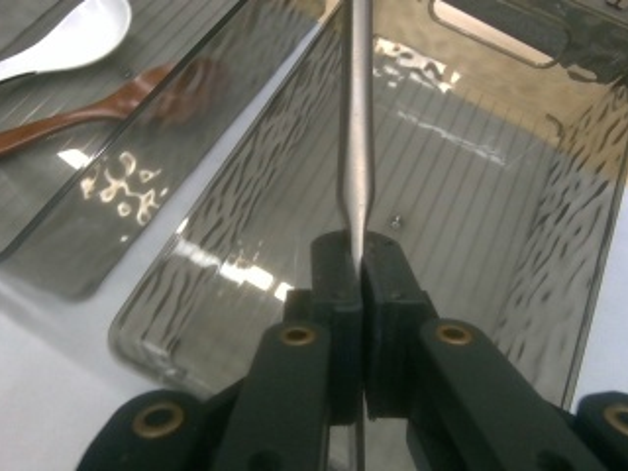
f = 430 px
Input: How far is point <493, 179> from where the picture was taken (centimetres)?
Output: 26.7
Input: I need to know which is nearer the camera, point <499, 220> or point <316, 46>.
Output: point <316, 46>
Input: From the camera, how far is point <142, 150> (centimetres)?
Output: 19.1
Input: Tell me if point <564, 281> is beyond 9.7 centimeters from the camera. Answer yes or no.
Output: yes
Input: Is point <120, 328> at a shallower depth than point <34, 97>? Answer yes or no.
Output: yes
